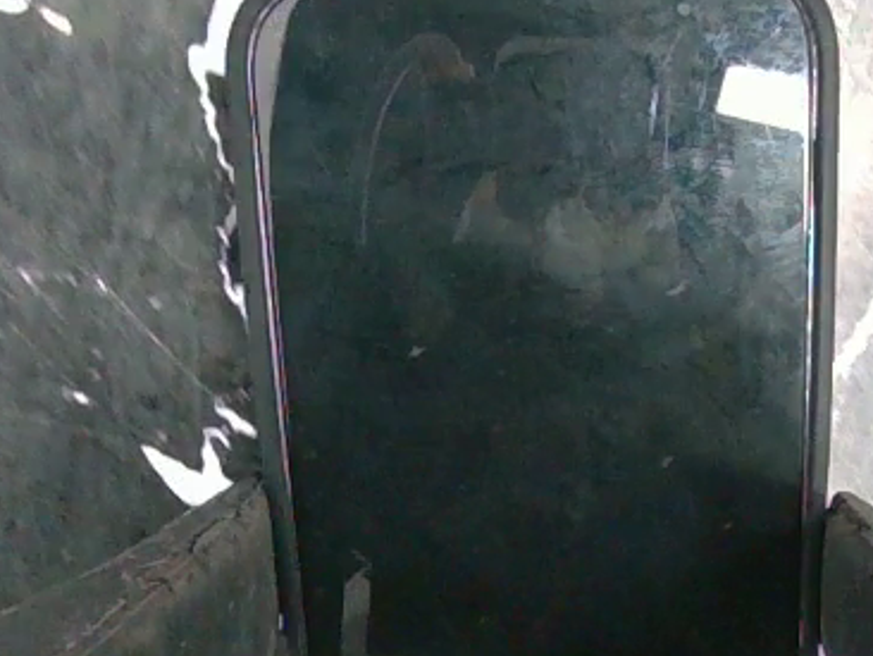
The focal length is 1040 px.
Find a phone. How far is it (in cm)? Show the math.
Position in the image: (530, 108)
Opposite edges: (263, 443), (826, 443)
Apparent size = 826 - 263 = 563 px
Physical size ~ 7.4 cm
Distance = focal length * physical size / apparent size = 1040 * 7.4 / 563 = 13.7 cm
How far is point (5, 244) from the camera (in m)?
0.13
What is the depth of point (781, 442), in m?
0.14
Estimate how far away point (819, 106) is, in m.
0.13
